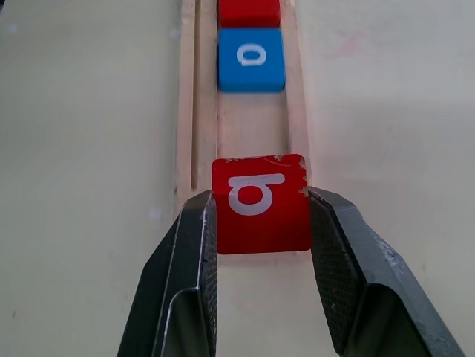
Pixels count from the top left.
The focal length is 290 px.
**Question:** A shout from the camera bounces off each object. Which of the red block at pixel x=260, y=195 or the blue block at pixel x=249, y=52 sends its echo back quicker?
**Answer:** the red block

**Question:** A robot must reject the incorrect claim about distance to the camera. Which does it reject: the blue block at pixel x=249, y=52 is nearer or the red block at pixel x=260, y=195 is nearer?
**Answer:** the blue block is nearer

